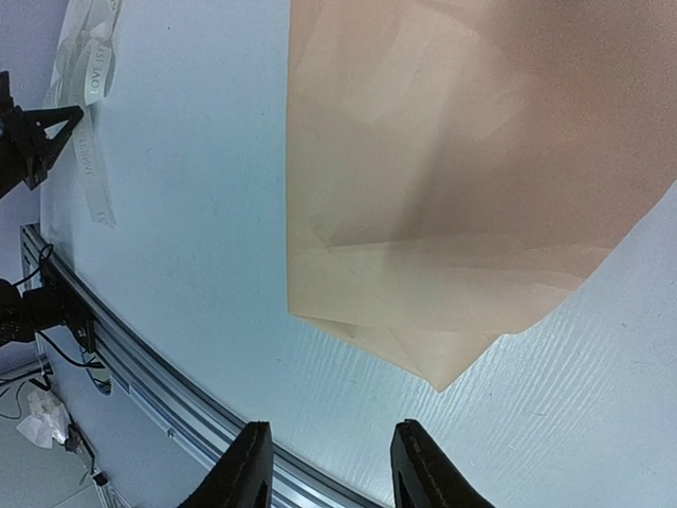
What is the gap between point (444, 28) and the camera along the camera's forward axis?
14.5cm

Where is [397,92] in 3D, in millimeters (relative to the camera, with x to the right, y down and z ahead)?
(33, -79, 165)

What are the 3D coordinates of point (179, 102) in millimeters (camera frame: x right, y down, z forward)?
(-130, -131, 277)

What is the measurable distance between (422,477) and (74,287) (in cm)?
53.1

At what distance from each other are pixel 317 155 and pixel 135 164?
225mm

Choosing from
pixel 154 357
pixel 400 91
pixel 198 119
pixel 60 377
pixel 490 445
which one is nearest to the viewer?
pixel 400 91

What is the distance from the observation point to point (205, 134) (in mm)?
268

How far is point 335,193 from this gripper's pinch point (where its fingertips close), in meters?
0.137

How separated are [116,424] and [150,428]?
0.422ft

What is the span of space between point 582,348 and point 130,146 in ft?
1.350

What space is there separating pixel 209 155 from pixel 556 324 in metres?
0.266

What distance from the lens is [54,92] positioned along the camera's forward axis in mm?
416

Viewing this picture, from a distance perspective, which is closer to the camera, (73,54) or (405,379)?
(405,379)

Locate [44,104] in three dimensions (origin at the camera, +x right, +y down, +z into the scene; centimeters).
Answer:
(-47.3, -24.9, 43.9)

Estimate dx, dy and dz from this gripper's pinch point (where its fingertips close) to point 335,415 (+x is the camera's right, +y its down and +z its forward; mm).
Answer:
(2, 70, 164)

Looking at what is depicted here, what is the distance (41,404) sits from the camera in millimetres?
585

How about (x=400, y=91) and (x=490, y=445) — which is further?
(x=490, y=445)

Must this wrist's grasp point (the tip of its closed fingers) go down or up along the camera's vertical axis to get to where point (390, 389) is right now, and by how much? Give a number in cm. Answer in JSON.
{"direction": "down", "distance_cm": 3.9}

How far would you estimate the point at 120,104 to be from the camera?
0.323 meters

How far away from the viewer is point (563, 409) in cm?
17.6

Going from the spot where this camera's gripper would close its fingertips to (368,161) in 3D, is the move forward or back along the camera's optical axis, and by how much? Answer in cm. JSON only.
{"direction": "forward", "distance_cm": 9.0}

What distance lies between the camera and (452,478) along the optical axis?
63mm

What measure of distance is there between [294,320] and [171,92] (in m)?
0.223

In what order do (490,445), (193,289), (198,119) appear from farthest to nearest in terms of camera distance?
1. (193,289)
2. (198,119)
3. (490,445)

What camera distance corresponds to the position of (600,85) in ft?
0.388

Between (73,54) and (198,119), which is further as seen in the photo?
(73,54)

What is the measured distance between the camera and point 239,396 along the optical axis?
1.008 ft
